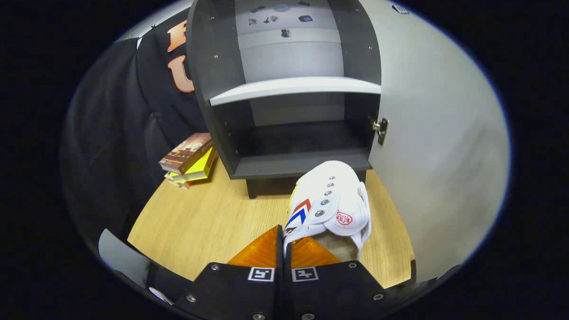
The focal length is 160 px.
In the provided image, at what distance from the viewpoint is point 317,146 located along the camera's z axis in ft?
1.392

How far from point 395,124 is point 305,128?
33.2 centimetres

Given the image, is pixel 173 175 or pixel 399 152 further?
pixel 173 175

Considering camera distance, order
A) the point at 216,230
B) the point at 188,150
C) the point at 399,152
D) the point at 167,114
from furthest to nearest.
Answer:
the point at 167,114 > the point at 188,150 > the point at 216,230 > the point at 399,152

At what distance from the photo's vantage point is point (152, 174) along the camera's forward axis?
75.9 centimetres

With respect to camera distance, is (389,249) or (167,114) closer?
(389,249)

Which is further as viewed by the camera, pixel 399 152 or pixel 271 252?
pixel 399 152

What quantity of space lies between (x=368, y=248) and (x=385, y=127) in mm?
298

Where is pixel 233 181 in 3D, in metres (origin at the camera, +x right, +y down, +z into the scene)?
(-0.183, 0.086, 0.526)

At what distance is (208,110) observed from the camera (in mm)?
259

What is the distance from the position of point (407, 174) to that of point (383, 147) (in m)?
0.090

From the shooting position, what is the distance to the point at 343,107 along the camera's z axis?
1.654ft

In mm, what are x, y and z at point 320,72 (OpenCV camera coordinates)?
(121, -340, 439)

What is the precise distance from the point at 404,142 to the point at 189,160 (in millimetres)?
627

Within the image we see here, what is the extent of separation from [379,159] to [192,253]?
533mm

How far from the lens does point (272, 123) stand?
57.2cm

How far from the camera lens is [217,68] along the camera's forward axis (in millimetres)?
273

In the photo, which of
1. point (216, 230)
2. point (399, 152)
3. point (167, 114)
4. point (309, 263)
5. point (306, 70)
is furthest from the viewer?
point (167, 114)

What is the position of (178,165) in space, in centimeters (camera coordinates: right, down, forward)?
(-38.2, 2.1, 46.3)

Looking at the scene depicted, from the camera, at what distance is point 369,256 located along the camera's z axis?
0.236 metres

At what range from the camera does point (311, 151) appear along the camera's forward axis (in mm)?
409

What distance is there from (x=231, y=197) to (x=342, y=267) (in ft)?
1.485

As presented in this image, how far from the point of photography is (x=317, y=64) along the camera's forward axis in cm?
41.8
